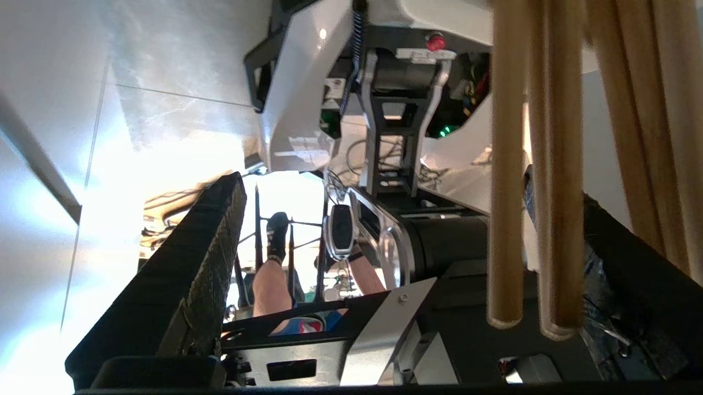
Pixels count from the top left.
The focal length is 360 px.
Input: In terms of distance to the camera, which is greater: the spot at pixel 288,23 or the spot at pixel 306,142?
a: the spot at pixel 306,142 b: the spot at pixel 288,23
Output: a
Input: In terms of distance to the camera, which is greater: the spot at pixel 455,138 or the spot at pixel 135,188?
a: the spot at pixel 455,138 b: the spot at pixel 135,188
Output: b
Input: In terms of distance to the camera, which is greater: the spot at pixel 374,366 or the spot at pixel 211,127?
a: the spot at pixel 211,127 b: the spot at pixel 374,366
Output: a
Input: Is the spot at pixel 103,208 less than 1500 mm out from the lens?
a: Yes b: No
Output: a
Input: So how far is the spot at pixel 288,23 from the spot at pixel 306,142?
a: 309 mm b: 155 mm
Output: a
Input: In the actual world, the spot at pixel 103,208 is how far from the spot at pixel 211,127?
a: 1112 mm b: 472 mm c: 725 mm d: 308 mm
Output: b
